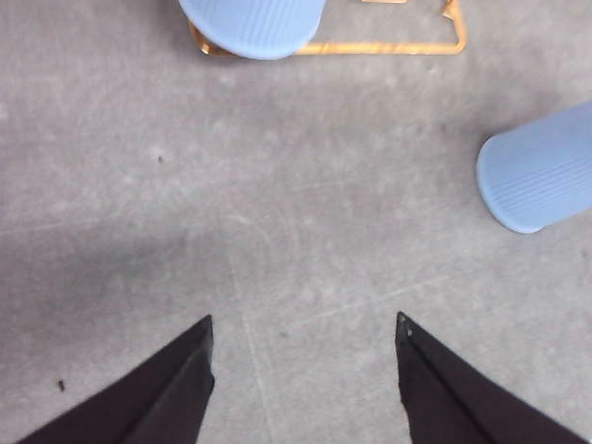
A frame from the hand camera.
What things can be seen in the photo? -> Two blue ribbed cups, an orange-brown wire rack, a grey surface and two dark gripper fingers are in view.
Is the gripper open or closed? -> The gripper is open, with nothing between its fingers.
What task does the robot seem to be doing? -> Possibly putting cups on a rack
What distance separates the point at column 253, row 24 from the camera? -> It's about 8.9 inches away.
